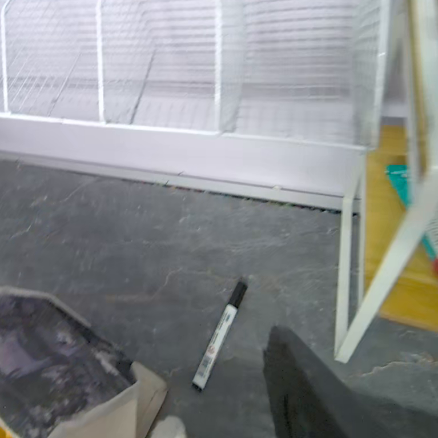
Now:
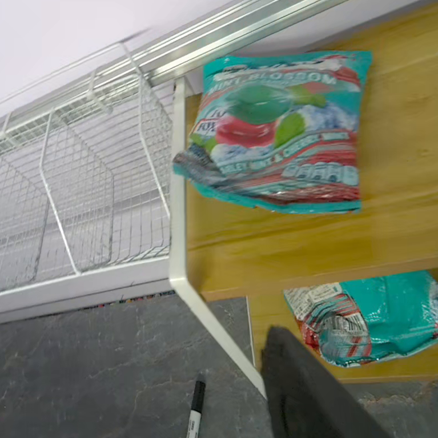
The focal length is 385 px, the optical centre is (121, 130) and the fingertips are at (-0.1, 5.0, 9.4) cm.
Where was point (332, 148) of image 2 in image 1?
out of view
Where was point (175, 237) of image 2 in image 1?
[436, 119]
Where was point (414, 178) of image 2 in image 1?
out of view
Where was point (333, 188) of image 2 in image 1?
out of view
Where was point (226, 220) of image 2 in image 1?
out of view
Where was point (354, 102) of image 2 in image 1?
out of view
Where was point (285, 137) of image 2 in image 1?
out of view
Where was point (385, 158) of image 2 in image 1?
out of view
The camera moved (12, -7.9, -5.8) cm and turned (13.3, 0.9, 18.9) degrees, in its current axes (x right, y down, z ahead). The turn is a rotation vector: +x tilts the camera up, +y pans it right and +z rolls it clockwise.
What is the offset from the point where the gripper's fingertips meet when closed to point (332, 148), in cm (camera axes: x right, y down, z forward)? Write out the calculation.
Same point in image 1: out of view, so can't triangulate
Estimated depth ~ 22.9 cm
Right of the camera = (x - centre x) * depth / focal length = (332 - 121) * 22.9 / 385 = 12.6 cm
Down from the camera = (y - centre y) * depth / focal length = (148 - 130) * 22.9 / 385 = 1.1 cm
From the fingertips = (right, down, depth) - fingertips = (12.6, 1.1, 22.9) - (-0.1, 5.0, 9.4) = (12.7, -3.9, 13.5) cm
Between the fingers? no
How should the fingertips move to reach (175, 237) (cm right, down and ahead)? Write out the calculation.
Same point in image 1: (436, 119)
Lens distortion: small
Corrected for the turn = (436, 119) rotated by (-13.3, -0.9, -18.9) degrees = (417, 108)
Shift in x = 417 - 175 = 242 px
Pixels from centre = 417 - 121 = 296 px
Depth = (focal length * move right - pixels from centre * move ahead) / shift = (385 * 12 - 296 * (-5.8)) / 242 = (4620 - (-1716.8)) / 242 = 6336.8 / 242 = 26.2 cm
Right of the camera ~ 3.7 cm
Down from the camera ~ 6.8 cm
From the fingertips = (right, down, depth) - fingertips = (3.7, 6.8, 26.2) - (-0.1, 5.0, 9.4) = (3.8, 1.8, 16.8) cm
Between the fingers? no
